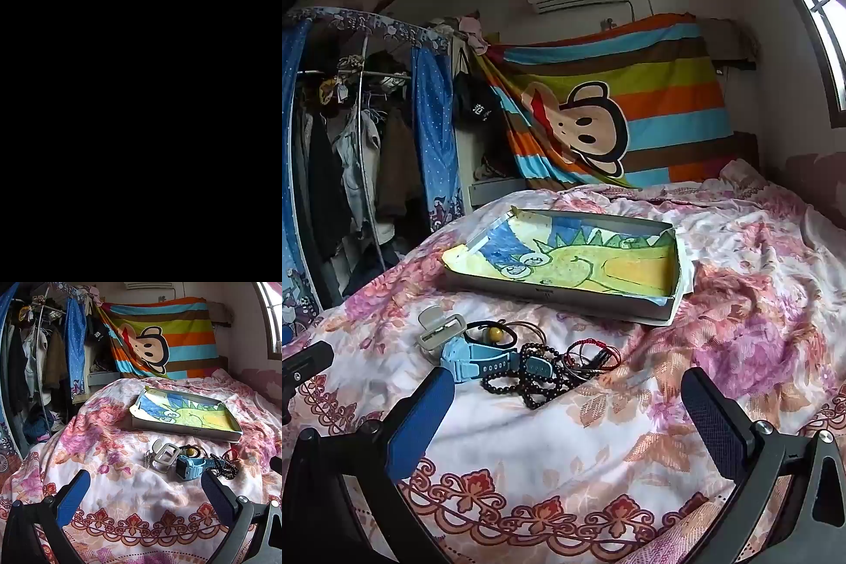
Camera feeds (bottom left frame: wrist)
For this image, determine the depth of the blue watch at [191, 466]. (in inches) Around 8.2in.
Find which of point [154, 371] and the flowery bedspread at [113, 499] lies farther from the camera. Point [154, 371].
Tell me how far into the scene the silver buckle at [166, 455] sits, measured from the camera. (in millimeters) Around 281mm.
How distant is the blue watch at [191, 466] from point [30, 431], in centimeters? Around 110.0cm.
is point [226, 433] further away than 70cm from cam No.
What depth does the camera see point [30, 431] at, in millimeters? Around 775mm.
